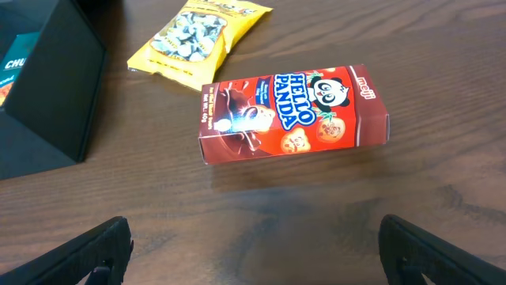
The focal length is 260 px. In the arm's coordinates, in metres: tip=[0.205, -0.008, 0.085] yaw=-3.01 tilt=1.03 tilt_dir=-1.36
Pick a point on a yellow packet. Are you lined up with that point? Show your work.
Yellow packet: pixel (183, 54)
Going straight down, the gripper lands at: (268, 272)
Error right in the image ≈ -0.085 m
Error up in the image ≈ 0.211 m
Image right, in the arm's axes = (cos(yaw), sin(yaw)) = (cos(-3.01), sin(-3.01)) = (-0.991, -0.131)
Image up, in the arm's axes = (-sin(yaw), cos(yaw)) = (0.131, -0.991)
Move = error right · image right + error up · image up = -0.085 · (-0.991, -0.131) + 0.211 · (0.131, -0.991) = (0.112, -0.198) m
Goal = tip + move = (0.205, -0.008) + (0.112, -0.198) = (0.317, -0.206) m
Length of the move = √(0.112² + (-0.198)²) = 0.227 m
Lined up (within 0.02 m)? 0.227 ≥ 0.02, so no
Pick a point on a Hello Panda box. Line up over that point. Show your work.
Hello Panda box: pixel (299, 112)
Going straight down, the gripper lands at: (268, 272)
Error right in the image ≈ 0.029 m
Error up in the image ≈ 0.102 m
Image right, in the arm's axes = (cos(yaw), sin(yaw)) = (cos(-3.01), sin(-3.01)) = (-0.991, -0.131)
Image up, in the arm's axes = (-sin(yaw), cos(yaw)) = (0.131, -0.991)
Move = error right · image right + error up · image up = 0.029 · (-0.991, -0.131) + 0.102 · (0.131, -0.991) = (-0.015, -0.105) m
Goal = tip + move = (0.205, -0.008) + (-0.015, -0.105) = (0.190, -0.113) m
Length of the move = √((-0.015)² + (-0.105)²) = 0.106 m
Lined up before moving (within 0.02 m)? 0.106 ≥ 0.02, so no
